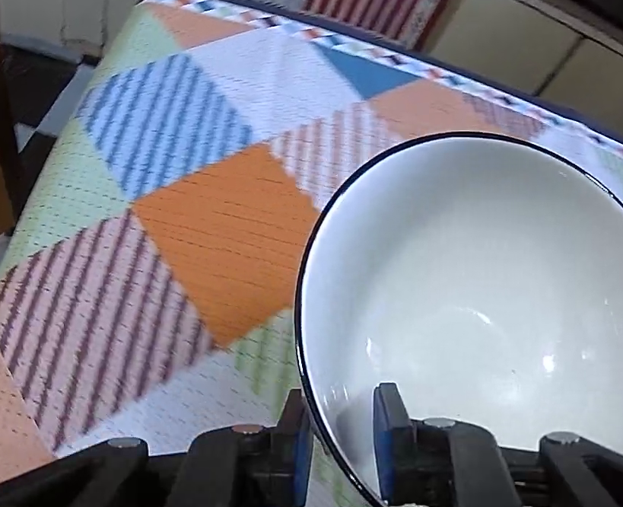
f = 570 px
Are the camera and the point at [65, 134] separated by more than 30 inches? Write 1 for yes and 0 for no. 0
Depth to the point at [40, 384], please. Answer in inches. about 11.6 inches
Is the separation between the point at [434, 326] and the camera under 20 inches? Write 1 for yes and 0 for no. 1
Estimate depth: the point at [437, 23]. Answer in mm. about 1266 millimeters
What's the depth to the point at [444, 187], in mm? about 157 millimeters
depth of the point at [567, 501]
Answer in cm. about 7.5 centimeters
